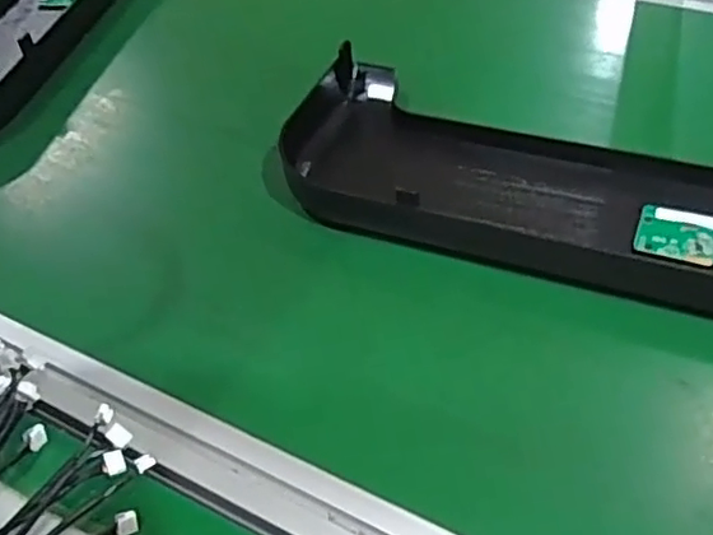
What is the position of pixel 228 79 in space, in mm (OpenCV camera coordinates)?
(-134, -195, 783)

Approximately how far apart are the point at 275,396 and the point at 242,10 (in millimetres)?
541

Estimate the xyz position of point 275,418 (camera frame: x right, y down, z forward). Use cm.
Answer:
(-5.0, 9.4, 45.5)

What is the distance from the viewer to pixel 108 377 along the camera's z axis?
46.5 centimetres

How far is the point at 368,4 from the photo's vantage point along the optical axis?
87.4 cm

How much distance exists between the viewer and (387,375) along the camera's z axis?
0.48 m

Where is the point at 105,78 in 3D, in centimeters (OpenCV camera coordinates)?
(-25.7, -19.2, 76.8)

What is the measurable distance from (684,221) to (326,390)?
28.1 cm

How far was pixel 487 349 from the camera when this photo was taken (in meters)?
0.48

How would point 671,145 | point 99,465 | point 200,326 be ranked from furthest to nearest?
point 671,145 > point 200,326 > point 99,465

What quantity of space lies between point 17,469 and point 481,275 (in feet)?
1.03

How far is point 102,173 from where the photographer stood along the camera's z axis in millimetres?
648

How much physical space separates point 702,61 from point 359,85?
0.32 meters

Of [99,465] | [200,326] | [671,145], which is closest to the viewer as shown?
[99,465]

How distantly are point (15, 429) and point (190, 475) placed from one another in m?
0.11

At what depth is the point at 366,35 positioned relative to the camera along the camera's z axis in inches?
33.94

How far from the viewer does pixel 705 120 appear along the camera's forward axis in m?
0.67

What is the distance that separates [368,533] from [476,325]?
6.11 inches

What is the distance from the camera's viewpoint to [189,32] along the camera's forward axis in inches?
32.57

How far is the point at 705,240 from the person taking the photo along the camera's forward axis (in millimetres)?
510

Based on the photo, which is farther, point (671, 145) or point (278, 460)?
point (671, 145)
